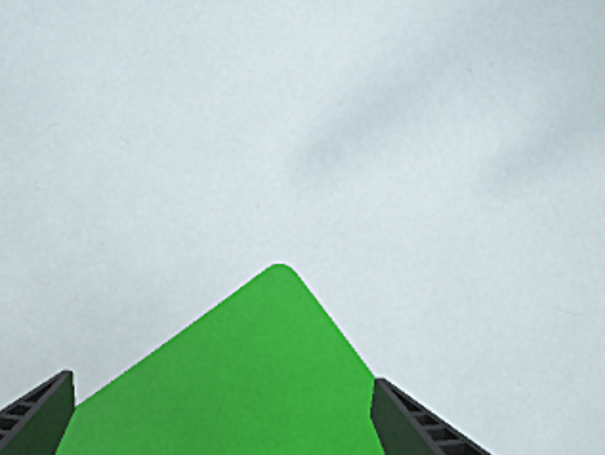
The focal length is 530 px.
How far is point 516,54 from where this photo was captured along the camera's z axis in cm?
25.4

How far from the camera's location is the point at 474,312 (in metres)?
0.27

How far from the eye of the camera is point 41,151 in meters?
0.23

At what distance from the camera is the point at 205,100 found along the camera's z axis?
0.24 m

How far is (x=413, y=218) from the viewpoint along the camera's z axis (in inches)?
10.22

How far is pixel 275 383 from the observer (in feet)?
0.87

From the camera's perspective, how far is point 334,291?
260 mm

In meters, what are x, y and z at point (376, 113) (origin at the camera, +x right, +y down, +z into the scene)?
(0.036, -0.054, 0.249)

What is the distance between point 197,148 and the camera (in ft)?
0.79

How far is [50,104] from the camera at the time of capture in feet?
0.75

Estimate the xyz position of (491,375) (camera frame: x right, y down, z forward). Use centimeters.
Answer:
(10.7, 8.1, 28.0)
